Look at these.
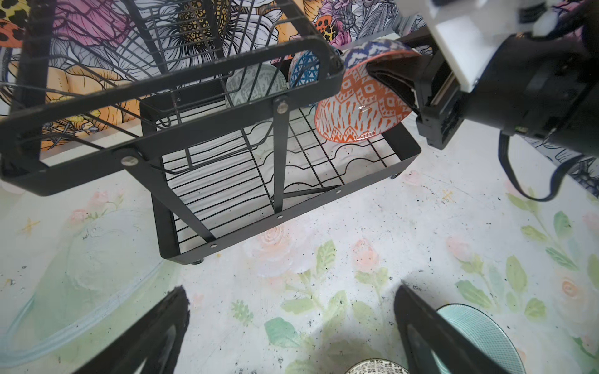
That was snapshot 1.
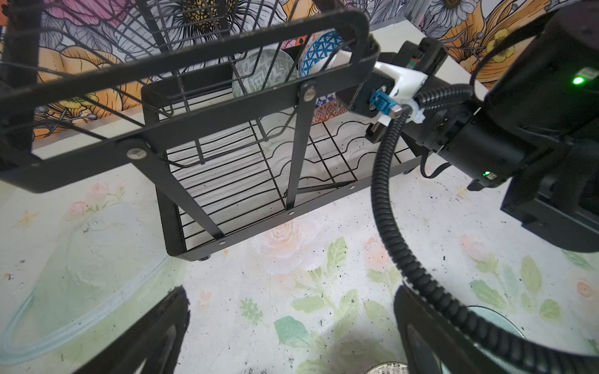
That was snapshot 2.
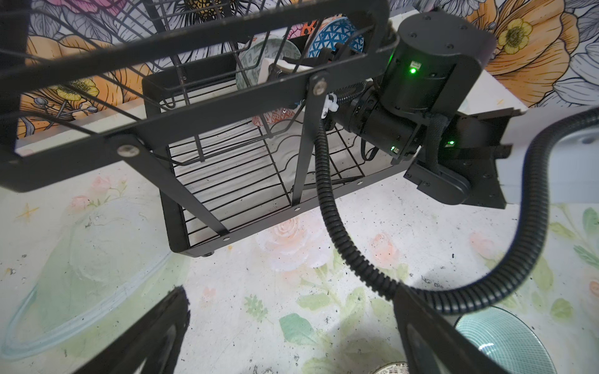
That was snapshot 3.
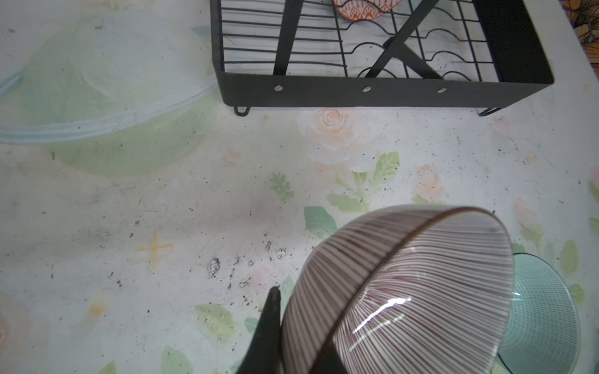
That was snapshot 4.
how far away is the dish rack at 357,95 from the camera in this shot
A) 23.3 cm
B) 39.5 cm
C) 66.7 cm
A
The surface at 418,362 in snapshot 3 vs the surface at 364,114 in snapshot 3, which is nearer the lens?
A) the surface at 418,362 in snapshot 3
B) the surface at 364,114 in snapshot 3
A
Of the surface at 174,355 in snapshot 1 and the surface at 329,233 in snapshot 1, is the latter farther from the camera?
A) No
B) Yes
B
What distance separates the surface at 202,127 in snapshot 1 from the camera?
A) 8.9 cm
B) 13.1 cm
B
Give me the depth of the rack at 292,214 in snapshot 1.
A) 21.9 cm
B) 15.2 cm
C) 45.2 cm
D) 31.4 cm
D
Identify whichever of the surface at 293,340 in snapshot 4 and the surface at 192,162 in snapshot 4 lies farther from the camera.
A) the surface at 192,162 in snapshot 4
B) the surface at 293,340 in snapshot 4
A
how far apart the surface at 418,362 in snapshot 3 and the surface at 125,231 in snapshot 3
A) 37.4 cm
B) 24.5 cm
A
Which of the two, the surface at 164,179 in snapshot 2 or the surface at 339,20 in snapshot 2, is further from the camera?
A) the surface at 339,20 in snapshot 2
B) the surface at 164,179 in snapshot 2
B
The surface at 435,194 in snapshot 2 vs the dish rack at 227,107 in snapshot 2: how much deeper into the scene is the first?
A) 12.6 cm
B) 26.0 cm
B
